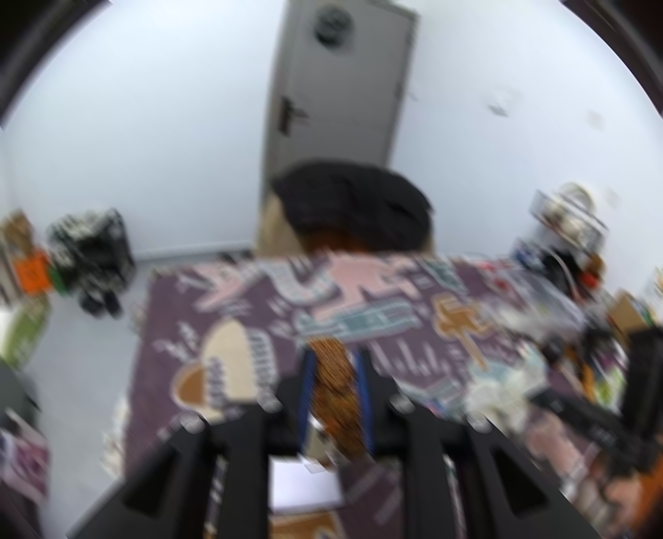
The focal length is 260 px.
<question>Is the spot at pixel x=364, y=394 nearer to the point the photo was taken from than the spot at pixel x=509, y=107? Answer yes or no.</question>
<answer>yes</answer>
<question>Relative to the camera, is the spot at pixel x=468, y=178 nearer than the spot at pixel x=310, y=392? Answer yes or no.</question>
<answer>no</answer>
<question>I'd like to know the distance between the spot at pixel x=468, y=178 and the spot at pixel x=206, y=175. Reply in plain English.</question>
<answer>147.9 cm</answer>
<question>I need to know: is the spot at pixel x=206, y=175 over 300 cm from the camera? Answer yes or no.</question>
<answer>no</answer>
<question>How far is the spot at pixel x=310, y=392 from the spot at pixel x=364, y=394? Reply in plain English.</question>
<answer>My estimate is 2.0 cm.</answer>
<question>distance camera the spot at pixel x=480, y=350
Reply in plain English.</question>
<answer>Its depth is about 40.2 cm.</answer>
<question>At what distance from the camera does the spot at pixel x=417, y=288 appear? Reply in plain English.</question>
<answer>52.0 cm from the camera.</answer>
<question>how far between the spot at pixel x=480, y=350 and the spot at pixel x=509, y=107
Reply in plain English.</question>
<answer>Looks like 106.8 cm.</answer>
